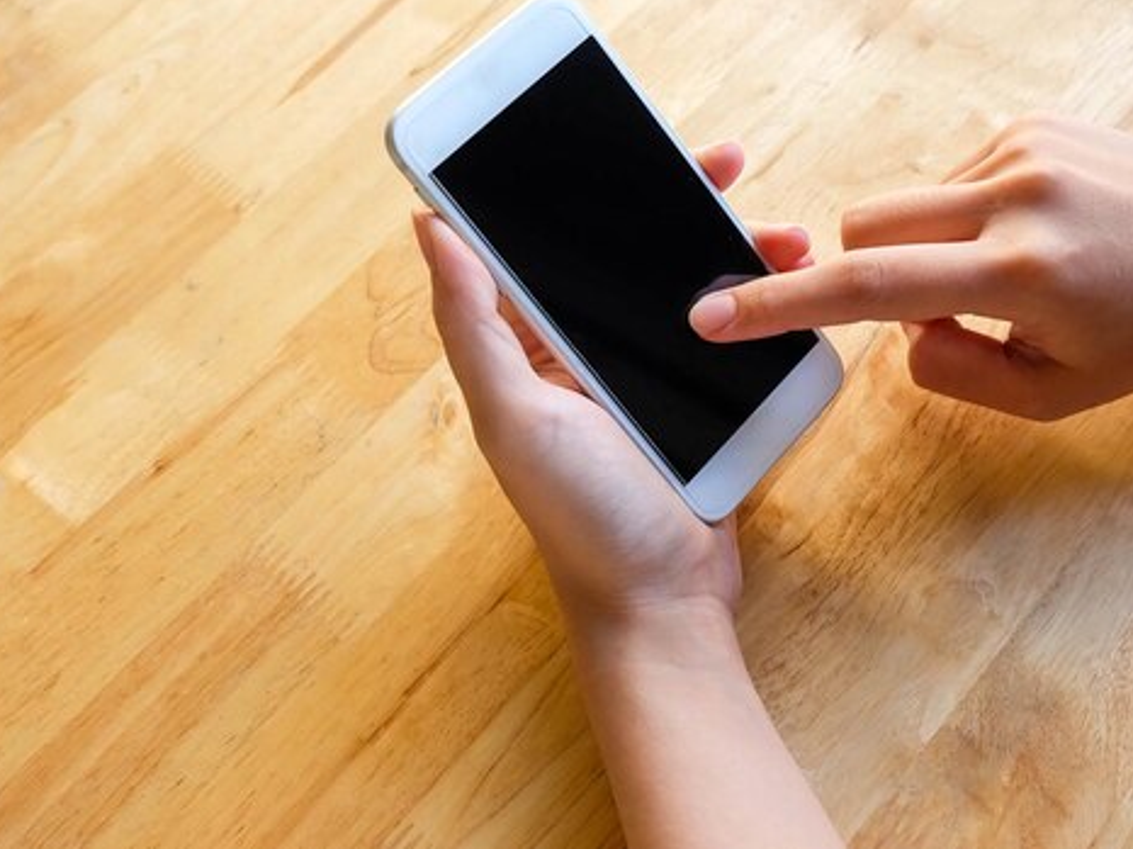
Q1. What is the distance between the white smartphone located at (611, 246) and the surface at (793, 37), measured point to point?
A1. roughly 11.3 cm

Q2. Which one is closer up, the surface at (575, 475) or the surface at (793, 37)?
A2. Closer: the surface at (575, 475)

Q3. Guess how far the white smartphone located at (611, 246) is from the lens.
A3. 55.8 cm.

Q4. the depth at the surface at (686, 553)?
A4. Approximately 55.8 cm.

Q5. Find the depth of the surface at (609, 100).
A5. Approximately 55.9 cm.

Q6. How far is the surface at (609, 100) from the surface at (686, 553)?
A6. Around 11.6 cm, point to point.

